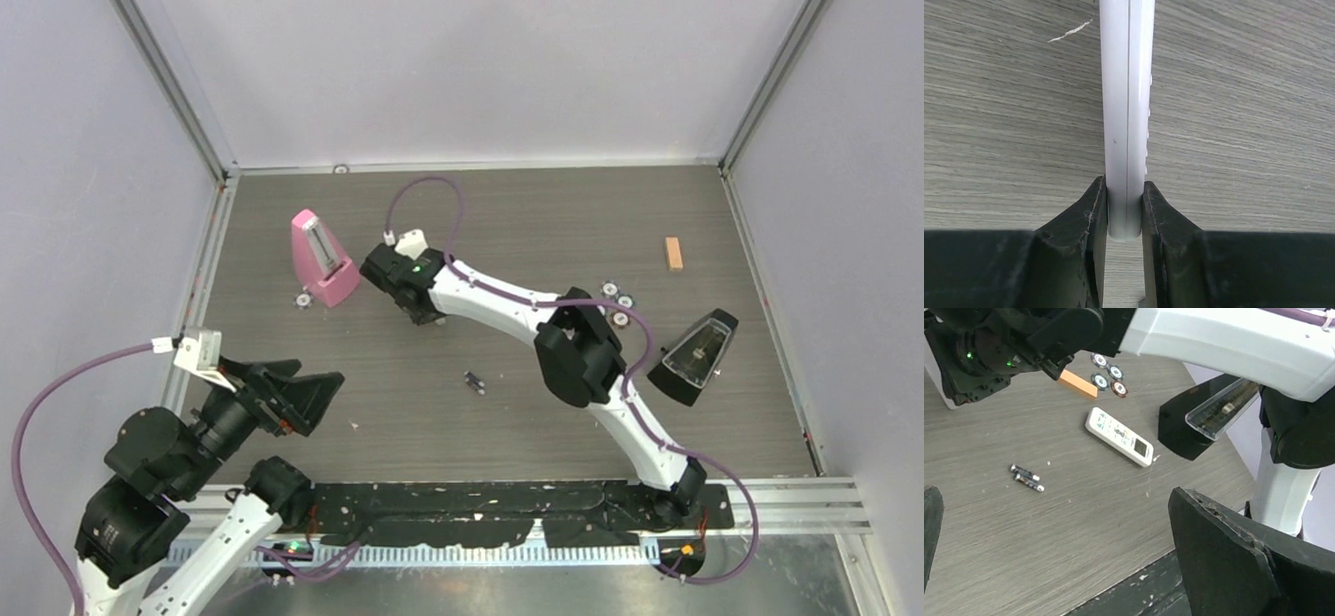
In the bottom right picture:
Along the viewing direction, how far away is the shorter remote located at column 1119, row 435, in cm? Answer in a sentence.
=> The camera is separated from the shorter remote located at column 1119, row 435 by 64 cm.
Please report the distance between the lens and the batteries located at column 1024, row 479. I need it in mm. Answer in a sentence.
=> The z-distance from the camera to the batteries located at column 1024, row 479 is 498 mm.
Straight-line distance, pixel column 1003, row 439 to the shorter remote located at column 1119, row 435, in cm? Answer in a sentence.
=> The actual distance between pixel column 1003, row 439 and the shorter remote located at column 1119, row 435 is close to 20 cm.
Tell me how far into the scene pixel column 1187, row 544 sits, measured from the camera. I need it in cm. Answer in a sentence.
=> Looking through the camera, pixel column 1187, row 544 is about 14 cm away.
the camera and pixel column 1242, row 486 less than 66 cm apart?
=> no
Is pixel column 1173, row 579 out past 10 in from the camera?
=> yes
